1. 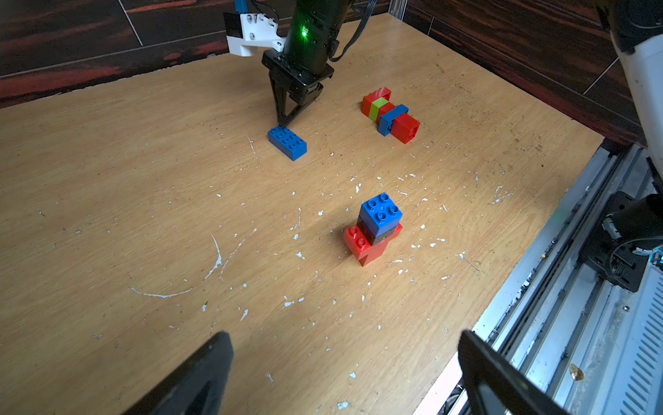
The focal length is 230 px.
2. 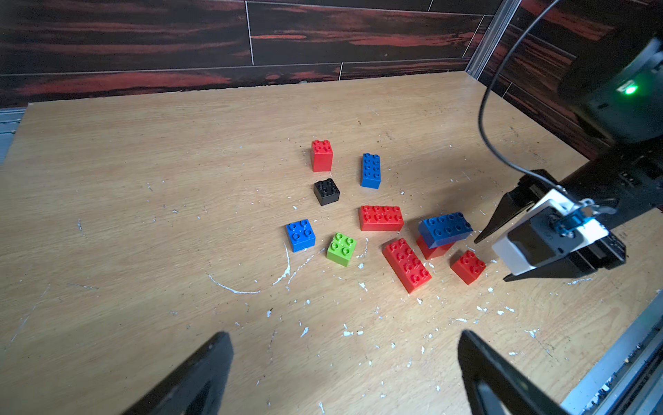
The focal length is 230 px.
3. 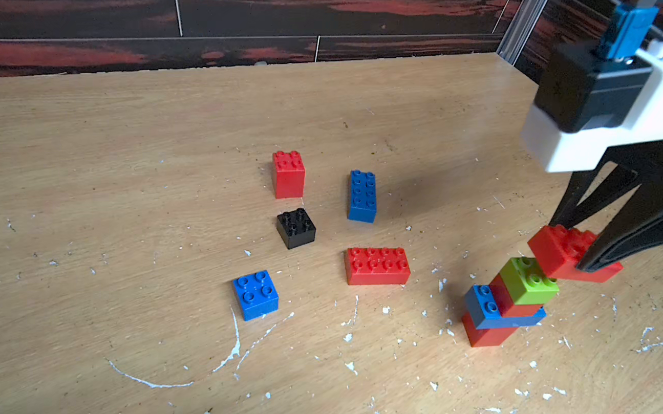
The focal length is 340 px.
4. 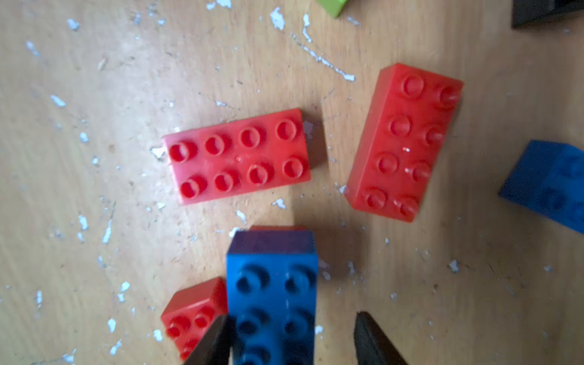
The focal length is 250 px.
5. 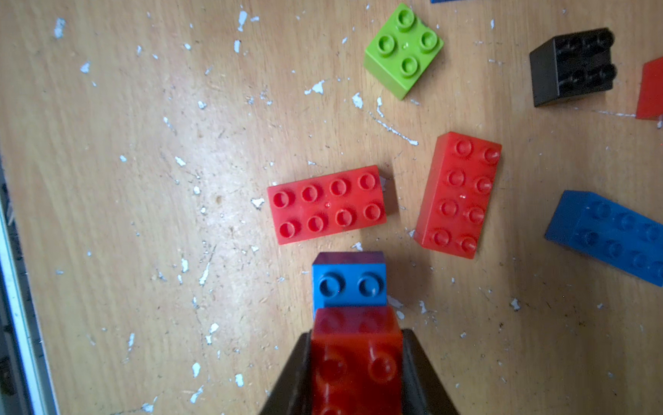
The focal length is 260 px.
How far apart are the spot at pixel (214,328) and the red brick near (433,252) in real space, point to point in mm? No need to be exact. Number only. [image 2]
284
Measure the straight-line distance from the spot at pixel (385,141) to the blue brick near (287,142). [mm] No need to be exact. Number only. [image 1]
182
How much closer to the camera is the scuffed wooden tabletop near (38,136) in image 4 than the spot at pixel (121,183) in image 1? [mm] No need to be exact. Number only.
203
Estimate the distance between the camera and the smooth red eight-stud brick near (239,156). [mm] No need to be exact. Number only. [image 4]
114
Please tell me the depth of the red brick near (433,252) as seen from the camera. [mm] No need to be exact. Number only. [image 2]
323
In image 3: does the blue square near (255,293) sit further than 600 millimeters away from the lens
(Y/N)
N.
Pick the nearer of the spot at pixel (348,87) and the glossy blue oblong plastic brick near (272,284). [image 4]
glossy blue oblong plastic brick near (272,284)
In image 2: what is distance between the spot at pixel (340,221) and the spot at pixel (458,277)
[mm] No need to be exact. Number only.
185
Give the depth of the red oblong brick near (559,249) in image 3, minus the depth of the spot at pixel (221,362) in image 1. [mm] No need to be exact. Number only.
140
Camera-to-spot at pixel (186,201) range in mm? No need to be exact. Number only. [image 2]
336
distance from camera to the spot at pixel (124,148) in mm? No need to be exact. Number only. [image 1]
364
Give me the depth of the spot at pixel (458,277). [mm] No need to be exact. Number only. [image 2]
333
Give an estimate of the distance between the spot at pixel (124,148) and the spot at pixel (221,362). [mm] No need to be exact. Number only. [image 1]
426
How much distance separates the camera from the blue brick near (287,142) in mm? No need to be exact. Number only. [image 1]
382
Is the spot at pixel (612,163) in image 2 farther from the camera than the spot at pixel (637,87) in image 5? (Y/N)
Y.
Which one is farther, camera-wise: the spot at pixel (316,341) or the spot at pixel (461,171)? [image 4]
spot at pixel (316,341)
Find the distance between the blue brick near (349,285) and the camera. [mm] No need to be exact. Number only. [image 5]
100
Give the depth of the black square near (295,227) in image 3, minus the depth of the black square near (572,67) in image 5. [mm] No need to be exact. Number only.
229
